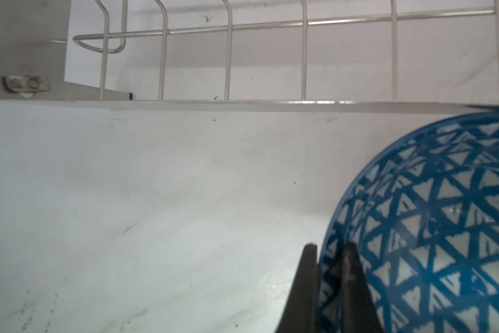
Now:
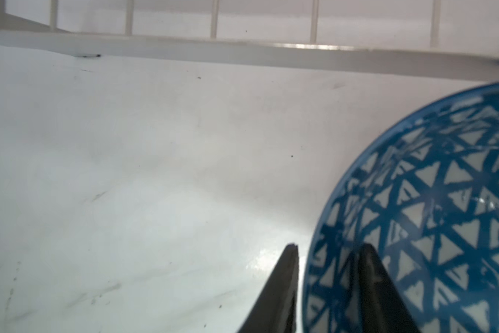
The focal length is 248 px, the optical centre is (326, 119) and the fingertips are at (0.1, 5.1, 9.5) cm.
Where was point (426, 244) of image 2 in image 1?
[422, 253]
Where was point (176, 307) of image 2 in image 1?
[197, 329]
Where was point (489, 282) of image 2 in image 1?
[478, 289]
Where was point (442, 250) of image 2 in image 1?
[436, 259]
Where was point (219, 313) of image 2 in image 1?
[235, 332]
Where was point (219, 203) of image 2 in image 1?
[233, 229]
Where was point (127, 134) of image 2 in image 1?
[154, 173]
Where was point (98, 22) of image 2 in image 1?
[129, 78]
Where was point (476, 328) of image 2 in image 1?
[467, 332]
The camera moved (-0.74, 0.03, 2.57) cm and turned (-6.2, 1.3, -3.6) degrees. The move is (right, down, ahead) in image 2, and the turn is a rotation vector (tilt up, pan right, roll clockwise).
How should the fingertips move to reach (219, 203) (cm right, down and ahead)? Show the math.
Match in image 1: (233, 229)
Lens distortion: small, but non-square pixels can throw off triangulation
Depth by eye ≈ 13.8 cm
Right of the camera ≈ -6.0 cm
Down from the camera ≈ 4.4 cm
Offset = (right, down, depth) - fingertips = (-6.0, 4.4, 13.8) - (0.1, 5.1, 9.5) = (-6.1, -0.7, 4.3) cm
Is that point where the fingertips would close? no
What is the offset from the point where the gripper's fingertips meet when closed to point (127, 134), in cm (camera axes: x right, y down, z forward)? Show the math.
Match in image 1: (154, 173)
Lens distortion: small
Without the rotation = (154, 173) rotated by (6.2, -1.3, 3.6) degrees = (146, 135)
Shift in x = 146 - 127 = 19 px
Pixels from centre = 146 - 326 = -180 px
Depth = (focal length * move right - pixels from centre * move ahead) / shift = (248 * (-0.74) - (-180) * 2.57) / 19 = (-183.52 - (-462.6)) / 19 = 279.08 / 19 = 14.7 cm
Right of the camera = (x - centre x) * depth / focal length = (127 - 326) * 14.7 / 248 = -11.8 cm
Down from the camera = (y - centre y) * depth / focal length = (134 - 119) * 14.7 / 248 = 0.9 cm
Offset = (right, down, depth) - fingertips = (-11.8, 0.9, 14.7) - (0.1, 5.1, 9.5) = (-11.9, -4.2, 5.2) cm
Is that point where the fingertips would close? no
